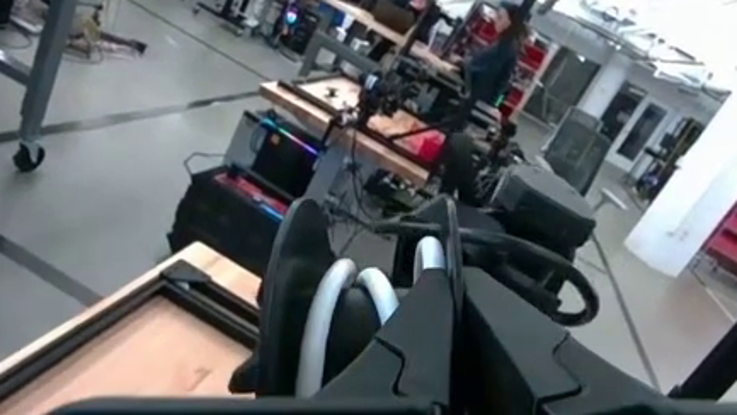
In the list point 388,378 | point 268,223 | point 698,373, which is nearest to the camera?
point 388,378

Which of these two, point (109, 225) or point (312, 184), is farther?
point (312, 184)

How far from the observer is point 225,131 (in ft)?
11.622

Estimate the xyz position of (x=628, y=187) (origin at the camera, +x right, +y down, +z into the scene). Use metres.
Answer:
(2.678, -0.201, 5.476)

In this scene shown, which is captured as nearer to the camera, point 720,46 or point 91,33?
point 91,33

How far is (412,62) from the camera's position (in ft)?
10.933

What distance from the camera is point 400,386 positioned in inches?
2.45

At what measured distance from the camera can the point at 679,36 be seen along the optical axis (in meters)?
4.842

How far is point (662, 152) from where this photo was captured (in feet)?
17.305

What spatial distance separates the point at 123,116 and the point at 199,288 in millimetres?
2460

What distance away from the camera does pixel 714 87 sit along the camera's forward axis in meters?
4.877

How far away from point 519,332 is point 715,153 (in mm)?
5555

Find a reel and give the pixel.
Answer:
(295, 305)

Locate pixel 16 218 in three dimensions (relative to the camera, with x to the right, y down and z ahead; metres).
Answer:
(-1.213, 0.037, 1.972)

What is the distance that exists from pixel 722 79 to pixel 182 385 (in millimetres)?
5560

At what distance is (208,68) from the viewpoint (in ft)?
14.760

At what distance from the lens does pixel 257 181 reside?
2321 millimetres

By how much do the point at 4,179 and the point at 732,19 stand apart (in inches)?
215.83
